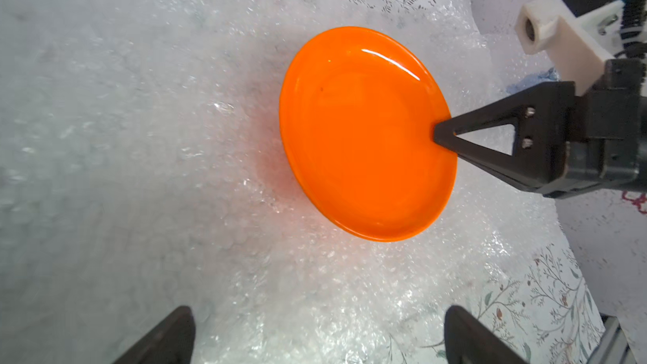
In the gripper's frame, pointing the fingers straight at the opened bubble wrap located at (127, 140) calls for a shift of 12.4 centimetres left and 2.9 centimetres up.
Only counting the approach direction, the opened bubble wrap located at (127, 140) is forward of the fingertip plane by 9.2 centimetres.
